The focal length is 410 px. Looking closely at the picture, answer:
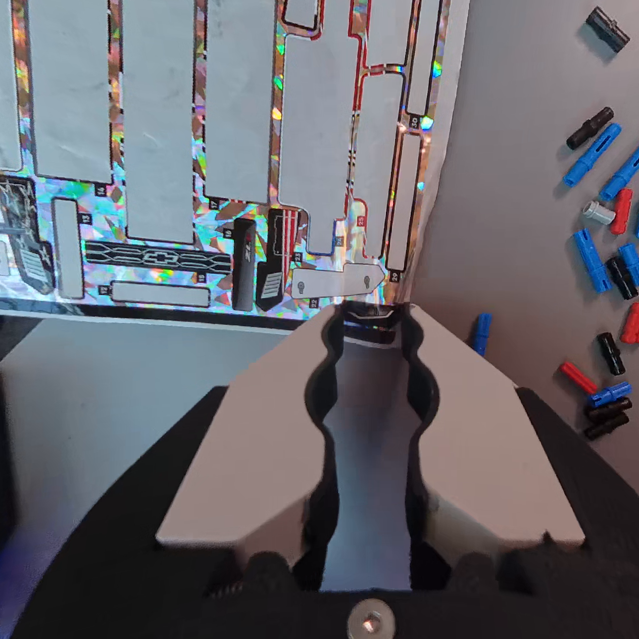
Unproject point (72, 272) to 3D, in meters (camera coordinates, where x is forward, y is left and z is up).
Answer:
(0.158, 0.083, 0.015)

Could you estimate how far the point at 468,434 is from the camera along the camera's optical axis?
0.254 feet

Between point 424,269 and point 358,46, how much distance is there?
3.15 inches

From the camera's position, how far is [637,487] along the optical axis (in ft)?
0.461

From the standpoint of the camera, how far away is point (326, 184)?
153 mm

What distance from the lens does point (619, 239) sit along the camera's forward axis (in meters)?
0.137

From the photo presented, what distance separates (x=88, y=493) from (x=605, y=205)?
23.2 centimetres

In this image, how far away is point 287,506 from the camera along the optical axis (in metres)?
0.067

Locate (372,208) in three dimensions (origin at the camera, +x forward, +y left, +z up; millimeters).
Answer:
(152, -22, 40)

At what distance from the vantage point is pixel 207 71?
0.481ft

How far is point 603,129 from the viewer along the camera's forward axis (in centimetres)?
13.7

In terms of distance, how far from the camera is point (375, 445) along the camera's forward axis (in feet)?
0.517

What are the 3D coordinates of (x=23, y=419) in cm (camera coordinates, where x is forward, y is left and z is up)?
(18.1, 11.6, -4.2)

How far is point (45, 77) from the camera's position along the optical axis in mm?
146
